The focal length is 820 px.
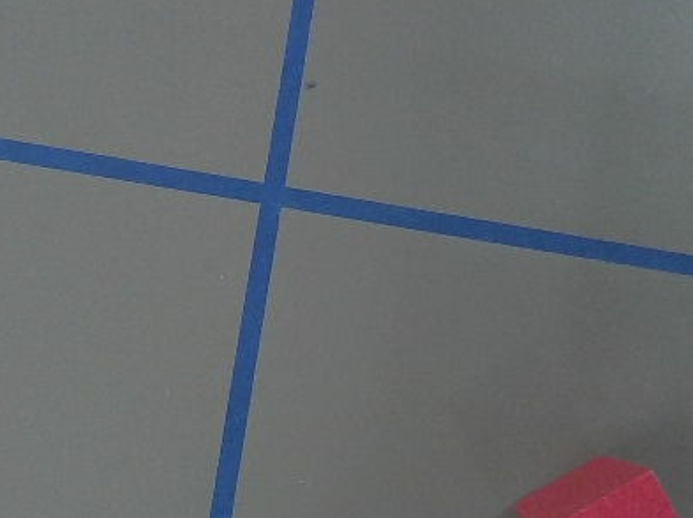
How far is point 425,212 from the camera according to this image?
1.307 ft

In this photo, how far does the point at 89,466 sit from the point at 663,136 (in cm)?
31.9

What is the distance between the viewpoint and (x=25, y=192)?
374 millimetres

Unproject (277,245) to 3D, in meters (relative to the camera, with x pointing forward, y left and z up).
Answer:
(0.387, 0.033, 0.006)

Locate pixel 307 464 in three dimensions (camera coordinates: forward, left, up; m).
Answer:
(0.378, 0.018, -0.096)

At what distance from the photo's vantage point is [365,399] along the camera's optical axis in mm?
385

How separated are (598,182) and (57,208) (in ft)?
0.853

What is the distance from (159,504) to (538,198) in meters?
0.232

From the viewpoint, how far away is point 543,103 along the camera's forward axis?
1.351 ft

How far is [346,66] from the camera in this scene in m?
0.401

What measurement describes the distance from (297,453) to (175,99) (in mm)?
177

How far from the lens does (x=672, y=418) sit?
0.403 m

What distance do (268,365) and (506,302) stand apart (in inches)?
4.65

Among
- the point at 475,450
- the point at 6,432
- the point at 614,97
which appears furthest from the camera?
the point at 614,97

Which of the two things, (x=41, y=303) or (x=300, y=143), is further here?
(x=300, y=143)

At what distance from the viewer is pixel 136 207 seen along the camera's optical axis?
1.248ft

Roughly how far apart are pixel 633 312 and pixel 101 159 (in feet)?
0.871

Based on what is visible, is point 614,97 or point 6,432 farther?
point 614,97

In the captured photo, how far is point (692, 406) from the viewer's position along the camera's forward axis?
1.328 feet

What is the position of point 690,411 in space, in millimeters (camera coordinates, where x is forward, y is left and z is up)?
(404, -166, -74)

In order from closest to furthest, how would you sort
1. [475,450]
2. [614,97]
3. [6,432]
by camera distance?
[6,432] < [475,450] < [614,97]

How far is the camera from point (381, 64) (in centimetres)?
40.3

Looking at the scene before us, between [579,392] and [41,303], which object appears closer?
[41,303]
